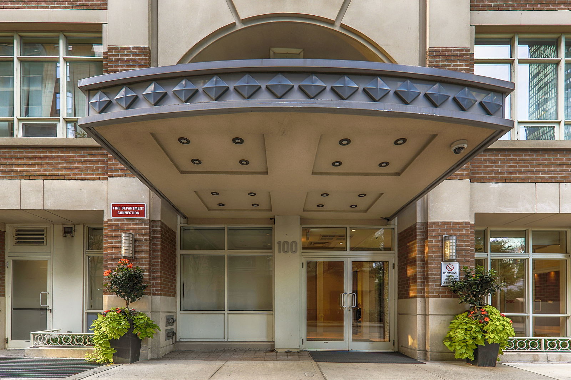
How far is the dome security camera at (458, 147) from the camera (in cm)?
666.0
